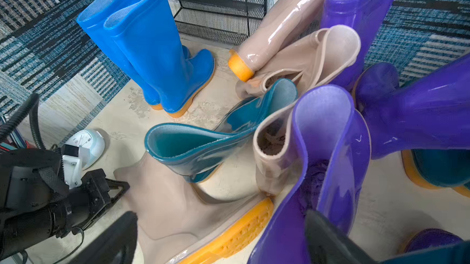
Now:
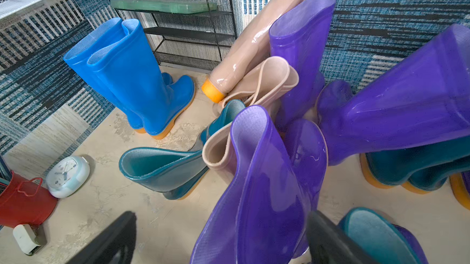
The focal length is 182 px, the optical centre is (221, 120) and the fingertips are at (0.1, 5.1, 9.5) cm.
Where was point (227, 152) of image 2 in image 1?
[288, 139]
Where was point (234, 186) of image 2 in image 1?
[302, 183]
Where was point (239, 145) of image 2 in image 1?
[305, 132]
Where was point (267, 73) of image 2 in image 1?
[331, 45]
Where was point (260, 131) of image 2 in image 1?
[340, 118]
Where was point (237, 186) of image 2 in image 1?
[304, 182]
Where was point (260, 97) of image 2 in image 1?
[324, 75]
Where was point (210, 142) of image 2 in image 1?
[263, 125]
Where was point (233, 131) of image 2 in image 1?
[298, 115]
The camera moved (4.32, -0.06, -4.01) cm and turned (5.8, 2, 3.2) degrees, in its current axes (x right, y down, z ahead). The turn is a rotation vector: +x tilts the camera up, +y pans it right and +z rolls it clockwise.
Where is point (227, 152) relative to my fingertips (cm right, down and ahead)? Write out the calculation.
Same point in image 1: (288, 139)
Lens distortion: small
Without the rotation = (288, 139) rotated by (-5.8, -2, -3.2) degrees = (283, 154)
Disparity in x = 283 - 227 = 56 px
Pixels from centre = 283 - 221 = 62 px
Depth = (focal length * move right - pixels from centre * move ahead) / disparity = (182 * 4.32 - 62 * (-4.01)) / 56 = (786.24 - (-248.62)) / 56 = 1034.86 / 56 = 18.5 cm
Right of the camera: about 0.6 cm
Down from the camera: about 3.0 cm
From the fingertips = (right, down, depth) - fingertips = (0.6, 3.0, 18.5) - (0.1, 5.1, 9.5) = (0.5, -2.1, 9.0) cm
Between the fingers? no
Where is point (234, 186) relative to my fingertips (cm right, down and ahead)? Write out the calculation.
Same point in image 1: (302, 183)
Lens distortion: small
Without the rotation = (302, 183) rotated by (-5.8, -2, -3.2) degrees = (302, 199)
Disparity in x = 302 - 234 = 68 px
Pixels from centre = 302 - 221 = 81 px
Depth = (focal length * move right - pixels from centre * move ahead) / disparity = (182 * 4.32 - 81 * (-4.01)) / 68 = (786.24 - (-324.81)) / 68 = 1111.05 / 68 = 16.3 cm
Right of the camera: about 1.2 cm
Down from the camera: about 5.5 cm
From the fingertips = (right, down, depth) - fingertips = (1.2, 5.5, 16.3) - (0.1, 5.1, 9.5) = (1.1, 0.4, 6.8) cm
Between the fingers? no
